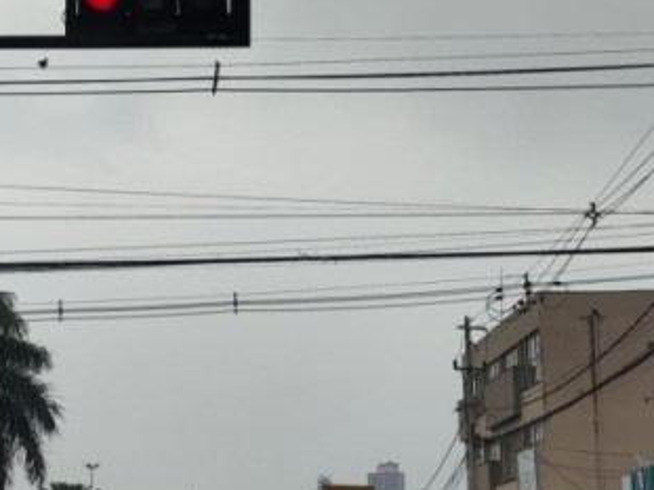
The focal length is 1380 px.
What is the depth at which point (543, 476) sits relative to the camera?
53795 mm

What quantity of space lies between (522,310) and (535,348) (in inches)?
109

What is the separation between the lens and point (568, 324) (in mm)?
55307

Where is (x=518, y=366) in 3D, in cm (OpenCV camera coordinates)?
(815, 521, 5895)

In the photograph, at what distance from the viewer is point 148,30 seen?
992cm

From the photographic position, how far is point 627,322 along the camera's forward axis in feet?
182

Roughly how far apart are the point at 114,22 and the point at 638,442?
155 ft

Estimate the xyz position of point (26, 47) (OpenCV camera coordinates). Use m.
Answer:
(-2.18, -1.43, 10.08)

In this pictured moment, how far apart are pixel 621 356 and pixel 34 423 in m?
25.9

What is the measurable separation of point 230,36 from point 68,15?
1181 mm

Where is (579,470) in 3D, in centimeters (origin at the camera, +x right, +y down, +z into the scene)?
(979, 874, 5353)

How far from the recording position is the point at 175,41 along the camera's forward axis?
32.5 ft

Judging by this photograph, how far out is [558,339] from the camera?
55.1m

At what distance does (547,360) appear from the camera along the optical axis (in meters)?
54.9

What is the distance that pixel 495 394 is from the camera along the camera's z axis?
61.0 m

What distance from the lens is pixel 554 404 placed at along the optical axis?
54.4 meters

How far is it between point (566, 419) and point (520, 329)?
5.76 meters
